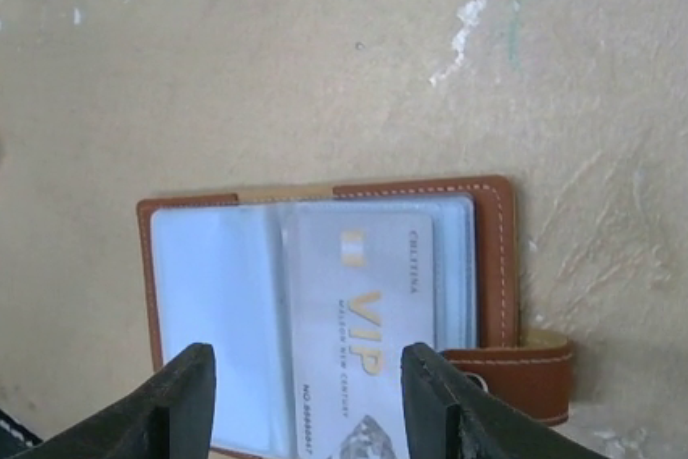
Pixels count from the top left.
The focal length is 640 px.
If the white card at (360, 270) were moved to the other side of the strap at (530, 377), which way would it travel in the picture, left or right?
right
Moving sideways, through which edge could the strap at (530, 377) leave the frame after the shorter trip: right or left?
right
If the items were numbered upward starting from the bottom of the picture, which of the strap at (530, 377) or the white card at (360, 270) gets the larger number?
the white card
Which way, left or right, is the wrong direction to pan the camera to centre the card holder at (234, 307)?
right
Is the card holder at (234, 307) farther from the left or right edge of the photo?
right
